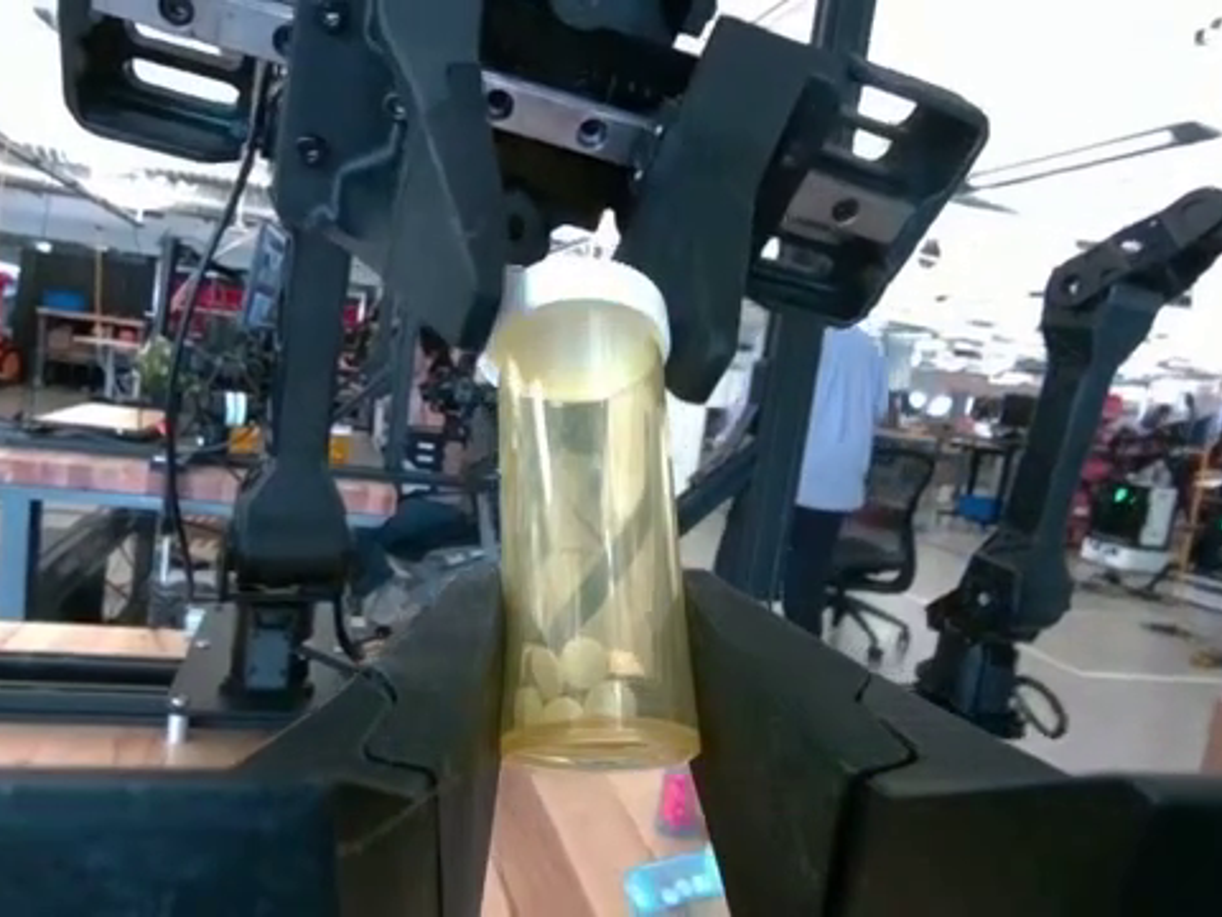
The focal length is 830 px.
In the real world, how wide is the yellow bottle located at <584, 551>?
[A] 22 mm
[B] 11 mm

A

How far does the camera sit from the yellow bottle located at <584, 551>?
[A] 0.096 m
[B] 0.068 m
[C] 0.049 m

A

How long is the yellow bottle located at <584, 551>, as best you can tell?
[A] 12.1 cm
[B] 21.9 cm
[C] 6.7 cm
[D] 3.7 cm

C

